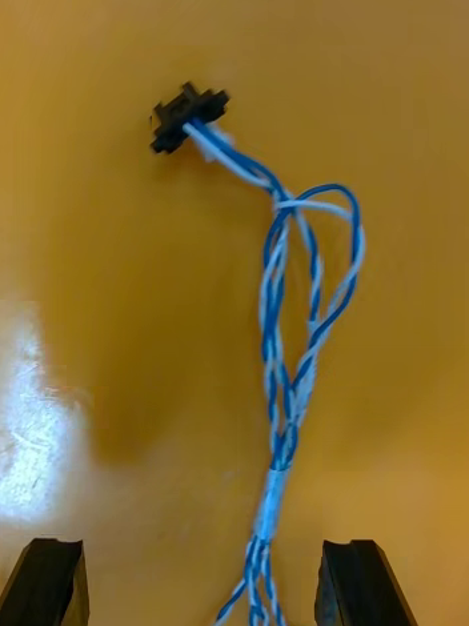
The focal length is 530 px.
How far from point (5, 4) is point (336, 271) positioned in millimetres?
79

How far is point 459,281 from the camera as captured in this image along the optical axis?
11.4 cm

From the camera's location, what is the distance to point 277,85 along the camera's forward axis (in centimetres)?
9.7

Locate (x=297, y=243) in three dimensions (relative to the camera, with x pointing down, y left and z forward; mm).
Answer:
(-14, -13, 108)

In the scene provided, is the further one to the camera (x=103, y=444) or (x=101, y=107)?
(x=103, y=444)

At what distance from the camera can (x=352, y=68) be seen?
9.7cm

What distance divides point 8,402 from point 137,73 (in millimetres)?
74

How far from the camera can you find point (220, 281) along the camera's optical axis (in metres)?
0.11

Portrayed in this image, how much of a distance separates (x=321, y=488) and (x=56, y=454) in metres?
0.06

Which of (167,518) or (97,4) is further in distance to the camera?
(167,518)

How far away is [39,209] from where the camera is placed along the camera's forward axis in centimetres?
10.0

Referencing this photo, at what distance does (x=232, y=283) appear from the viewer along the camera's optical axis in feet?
0.36

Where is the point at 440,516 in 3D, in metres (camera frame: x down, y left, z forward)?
(0.051, -0.052, 0.136)

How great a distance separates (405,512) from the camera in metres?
0.14

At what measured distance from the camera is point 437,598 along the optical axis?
14.6 centimetres

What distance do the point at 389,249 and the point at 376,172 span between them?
16mm

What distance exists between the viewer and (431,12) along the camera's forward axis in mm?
95

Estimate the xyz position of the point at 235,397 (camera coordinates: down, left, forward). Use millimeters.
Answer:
(19, 0, 119)

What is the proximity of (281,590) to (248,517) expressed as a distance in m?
0.03

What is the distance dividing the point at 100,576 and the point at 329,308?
0.09 m

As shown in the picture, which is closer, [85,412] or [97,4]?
[97,4]
